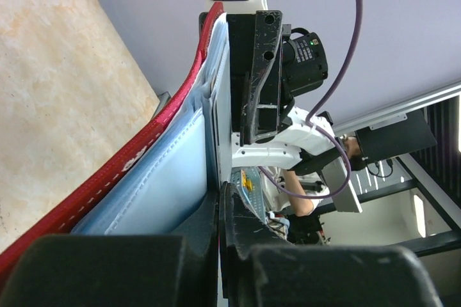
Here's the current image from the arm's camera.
Query: Which direction and how far sideways to align the fingertips with the red holder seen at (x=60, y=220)? Give it in millimeters. Say it as you would aloud.
Result: Forty millimetres to the left
